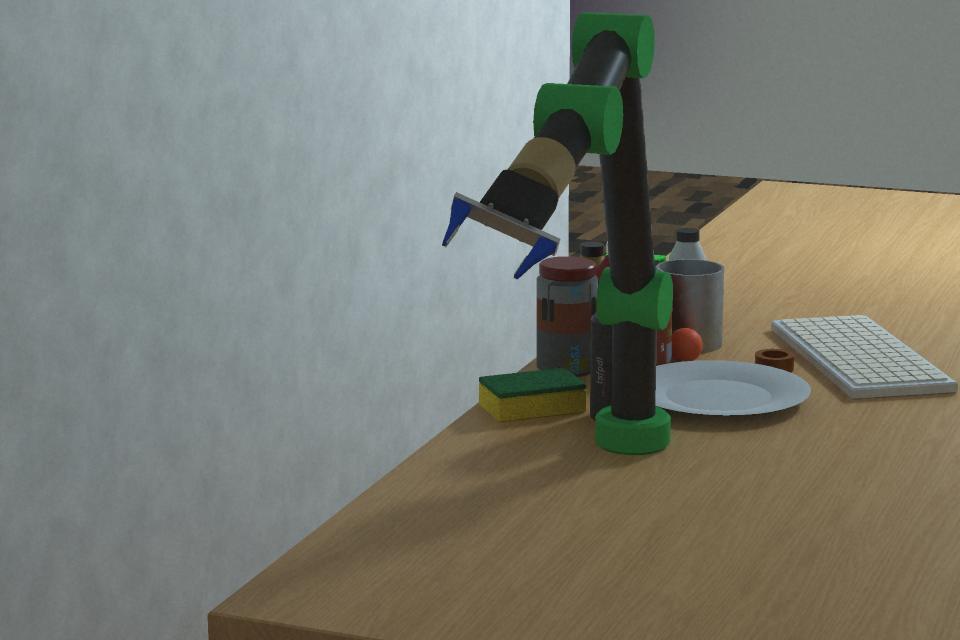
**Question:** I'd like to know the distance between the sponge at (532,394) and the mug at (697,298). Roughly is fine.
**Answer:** 0.3 m

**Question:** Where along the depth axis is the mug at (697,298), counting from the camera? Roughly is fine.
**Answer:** 2.6 m

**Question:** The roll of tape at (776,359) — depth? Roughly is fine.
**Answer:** 2.5 m

